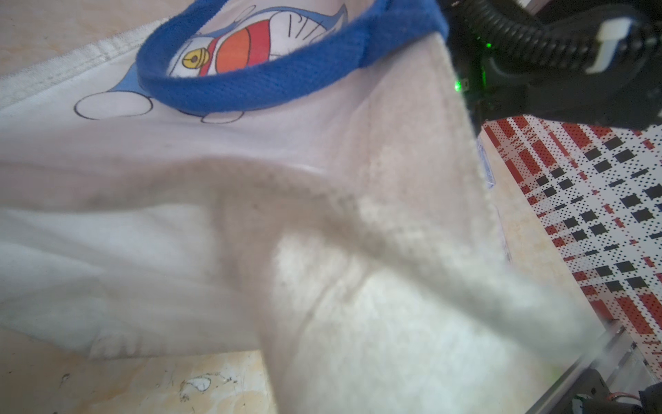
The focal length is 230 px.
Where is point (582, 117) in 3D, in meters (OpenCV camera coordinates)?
(0.109, -0.035, 0.101)

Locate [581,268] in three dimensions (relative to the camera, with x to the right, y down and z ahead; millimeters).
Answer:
(589, 143, 548)

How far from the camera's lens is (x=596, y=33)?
8.2 centimetres

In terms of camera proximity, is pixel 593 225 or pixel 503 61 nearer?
pixel 503 61

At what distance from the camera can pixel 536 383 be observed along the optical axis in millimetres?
334

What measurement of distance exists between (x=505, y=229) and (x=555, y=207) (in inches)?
9.14

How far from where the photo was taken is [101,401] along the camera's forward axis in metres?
0.163

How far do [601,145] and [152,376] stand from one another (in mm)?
833

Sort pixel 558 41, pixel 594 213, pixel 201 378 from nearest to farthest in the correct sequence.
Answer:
pixel 558 41 → pixel 201 378 → pixel 594 213

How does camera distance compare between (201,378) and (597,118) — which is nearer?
(597,118)

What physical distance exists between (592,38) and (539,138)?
68.1 cm

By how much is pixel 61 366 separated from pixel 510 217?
2.228 feet

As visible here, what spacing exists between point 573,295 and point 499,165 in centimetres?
30.2

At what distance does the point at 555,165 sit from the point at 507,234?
266 millimetres

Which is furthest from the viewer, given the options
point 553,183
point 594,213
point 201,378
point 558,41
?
point 553,183

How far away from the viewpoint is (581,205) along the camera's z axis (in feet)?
1.771

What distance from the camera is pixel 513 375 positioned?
322 millimetres

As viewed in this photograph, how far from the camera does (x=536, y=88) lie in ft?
0.326

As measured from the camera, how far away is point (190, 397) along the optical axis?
18.2 centimetres

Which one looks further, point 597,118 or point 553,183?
point 553,183

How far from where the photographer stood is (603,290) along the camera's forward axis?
522 mm

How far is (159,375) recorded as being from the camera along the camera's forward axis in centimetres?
18.1

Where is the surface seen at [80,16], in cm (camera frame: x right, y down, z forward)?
(-31.1, -21.6, 28.4)
